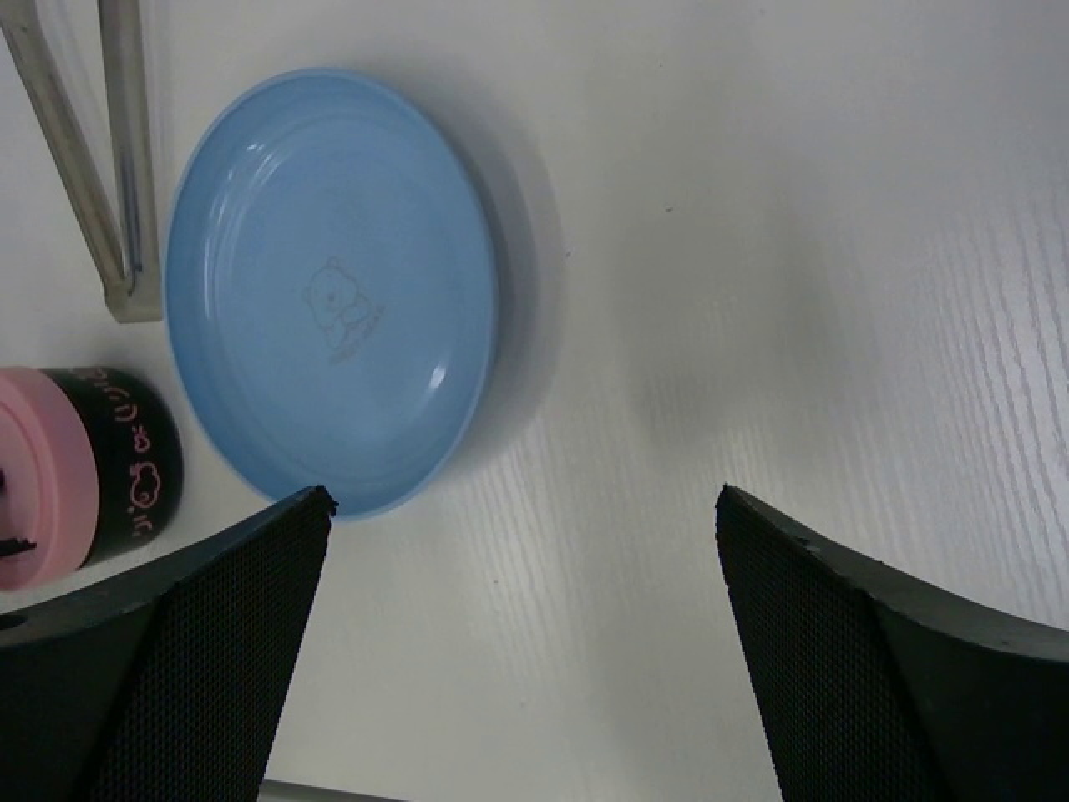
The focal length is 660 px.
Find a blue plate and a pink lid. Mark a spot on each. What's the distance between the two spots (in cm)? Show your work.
Blue plate: pixel (331, 283), depth ≈ 31.3 cm
Pink lid: pixel (50, 493), depth ≈ 33.6 cm
Difference in the image plane ≈ 18.6 cm
Depth difference = 33.6 - 31.3 = 2.3 cm
Straight-line distance = √(difference in the image plane² + depth difference²) = √(18.6² + 2.3²) = 18.7 cm
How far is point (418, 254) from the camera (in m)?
0.288
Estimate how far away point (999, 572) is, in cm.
20.8
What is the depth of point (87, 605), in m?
0.085
